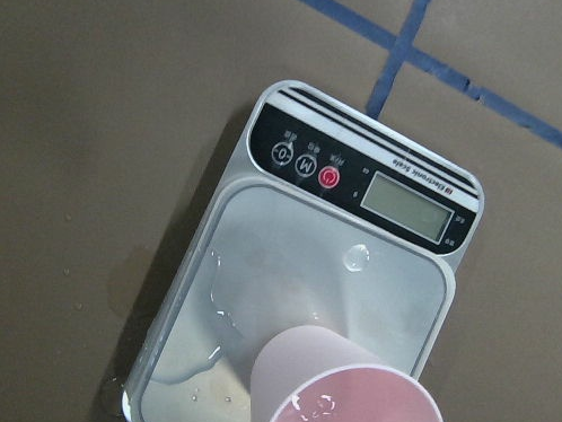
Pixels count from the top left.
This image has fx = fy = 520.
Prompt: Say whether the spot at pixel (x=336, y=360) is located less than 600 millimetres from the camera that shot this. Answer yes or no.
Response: Yes.

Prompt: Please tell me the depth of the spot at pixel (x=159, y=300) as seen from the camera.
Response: ~297 millimetres.

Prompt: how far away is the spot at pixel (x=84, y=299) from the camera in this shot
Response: ~290 millimetres.

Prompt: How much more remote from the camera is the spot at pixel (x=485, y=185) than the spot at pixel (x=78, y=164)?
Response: ~46 millimetres.

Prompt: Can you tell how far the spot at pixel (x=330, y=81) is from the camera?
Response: ~304 millimetres.

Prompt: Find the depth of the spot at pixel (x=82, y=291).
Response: ~290 millimetres.

